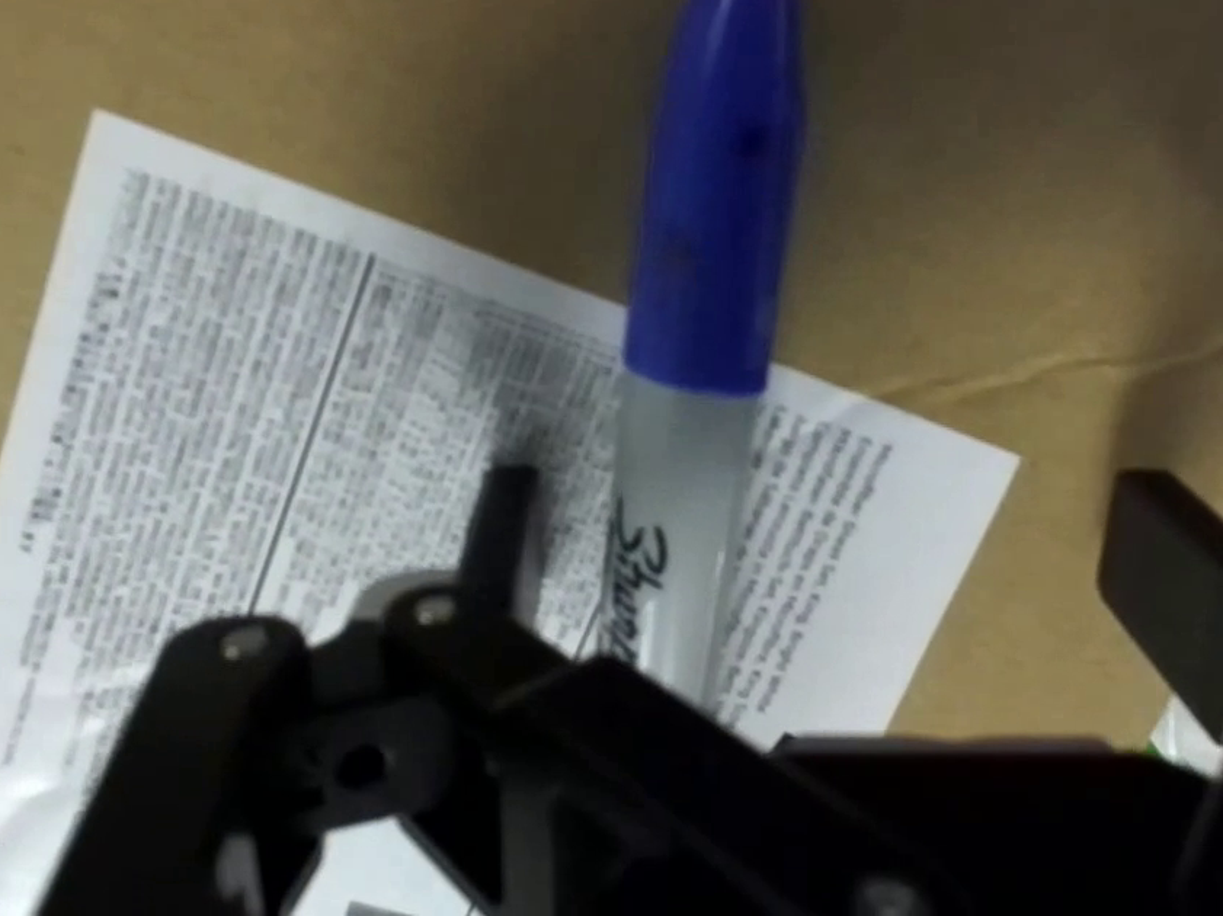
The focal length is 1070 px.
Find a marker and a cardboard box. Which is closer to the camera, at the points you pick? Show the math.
Marker: pixel (727, 128), depth ≈ 12.9 cm
Cardboard box: pixel (1153, 85), depth ≈ 14.9 cm
Compare the depths: 12.9 < 14.9
Answer: marker
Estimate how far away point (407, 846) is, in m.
0.171
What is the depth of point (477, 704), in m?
0.098
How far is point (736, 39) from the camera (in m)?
0.127
